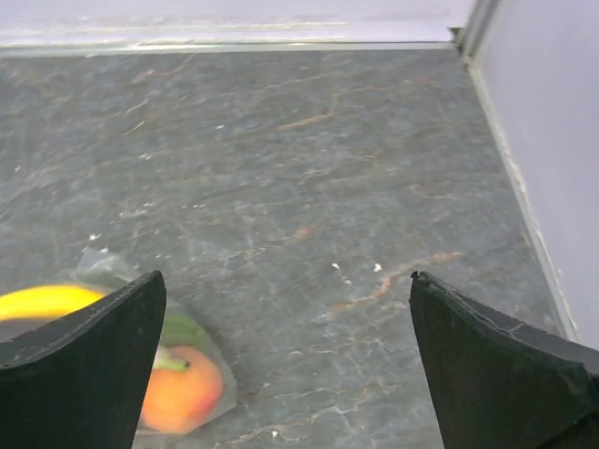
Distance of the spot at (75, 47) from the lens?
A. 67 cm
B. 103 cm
A
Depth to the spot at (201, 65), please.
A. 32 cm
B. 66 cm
B
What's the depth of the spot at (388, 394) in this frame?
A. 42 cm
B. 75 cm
A
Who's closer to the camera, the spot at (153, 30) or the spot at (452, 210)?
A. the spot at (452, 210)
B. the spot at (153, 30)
A
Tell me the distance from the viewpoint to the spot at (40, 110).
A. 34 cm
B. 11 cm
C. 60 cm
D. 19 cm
C
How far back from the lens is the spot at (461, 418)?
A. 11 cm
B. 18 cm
A
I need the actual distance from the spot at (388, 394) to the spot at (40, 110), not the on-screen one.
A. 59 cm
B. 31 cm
A
